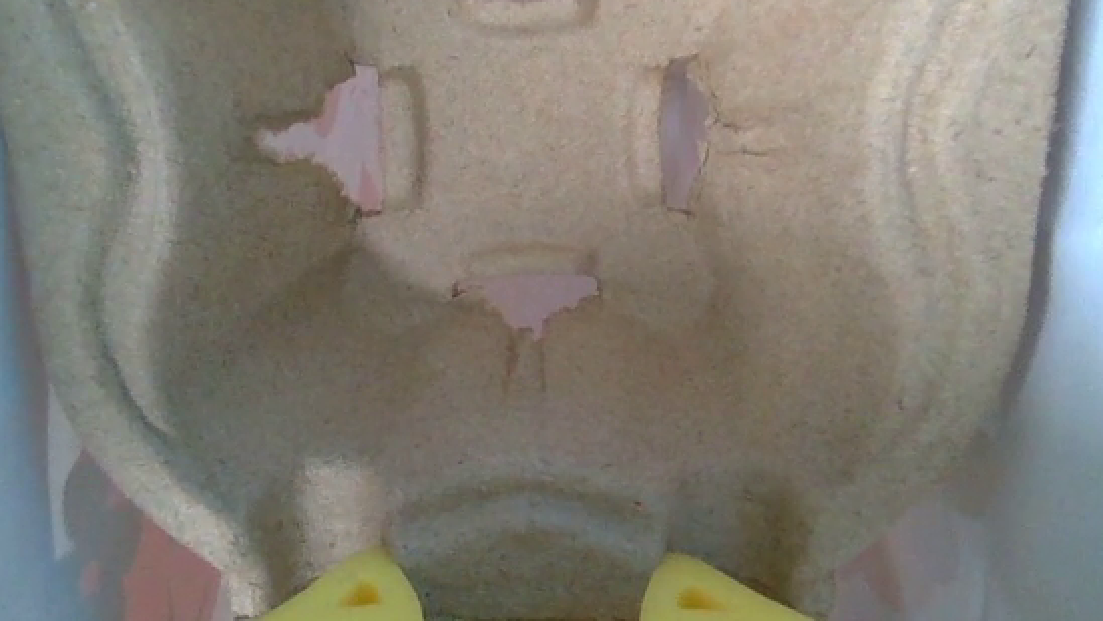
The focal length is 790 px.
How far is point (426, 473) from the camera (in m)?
0.090
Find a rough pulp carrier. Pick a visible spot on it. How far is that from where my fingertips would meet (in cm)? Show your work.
Where the fingertips would meet: pixel (536, 603), depth ≈ 9.3 cm
Rough pulp carrier: pixel (523, 183), depth ≈ 11.0 cm
Ahead = object depth - fingertip depth = 11.0 - 9.3 = 1.7 cm
Right of the fingertips ≈ -0.2 cm
Down from the fingertips ≈ -5.2 cm
Distance = √(ahead² + right² + down²) = √(1.7² + (-0.2)² + (-5.2)²) = 5.5 cm
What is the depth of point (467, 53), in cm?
10.4
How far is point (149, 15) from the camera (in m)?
0.082
